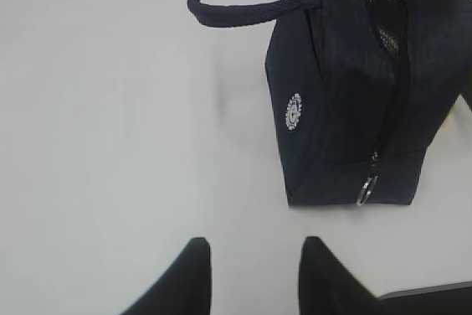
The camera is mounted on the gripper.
**Question:** hey, quick one: which side does the bag near (370, 62) need to scoot toward to be centred horizontally in the picture?
**Answer:** left

**Question:** The white round logo near (294, 109) doesn't move. Which way, right or left, does the bag near (370, 62) need to travel in the image to reach it?
**Answer:** left

**Question:** Relative to the bag near (370, 62), tell me if the handle strap near (210, 16) is right or left in the image.
**Answer:** left

**Question:** For the handle strap near (210, 16) to reach the white round logo near (294, 109), which vertical direction in the image does it need to move?
**Answer:** down

**Question:** would the gripper's fingertips end up short of the bag near (370, 62) after going 300 mm forward? (yes/no)
**Answer:** no

